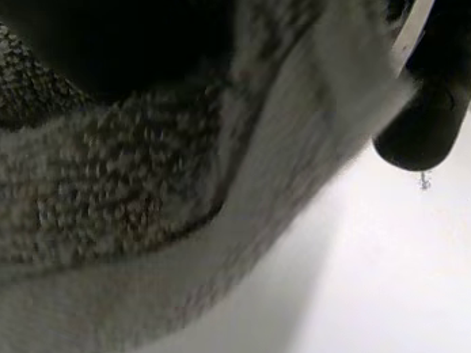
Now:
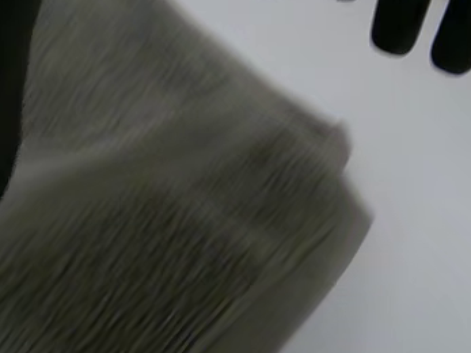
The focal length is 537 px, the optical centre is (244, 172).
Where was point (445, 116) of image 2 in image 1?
[408, 177]
